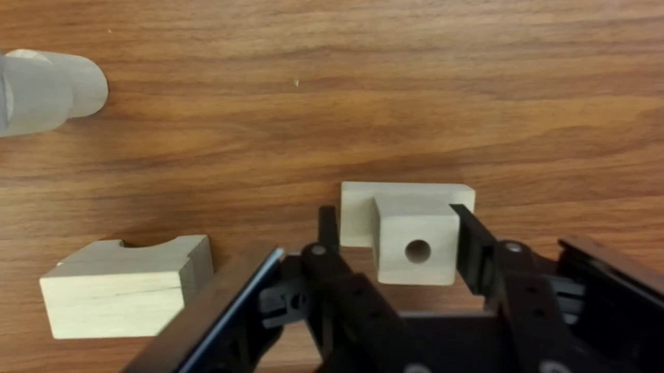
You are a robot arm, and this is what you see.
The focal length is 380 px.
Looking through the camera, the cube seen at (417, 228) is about 14.8 centimeters away.
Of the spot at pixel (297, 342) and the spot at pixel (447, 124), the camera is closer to the spot at pixel (447, 124).
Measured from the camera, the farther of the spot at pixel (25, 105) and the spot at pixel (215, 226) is the spot at pixel (215, 226).
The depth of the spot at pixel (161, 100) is 18.1 centimeters.
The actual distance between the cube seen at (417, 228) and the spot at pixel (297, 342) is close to 10.7 centimeters.
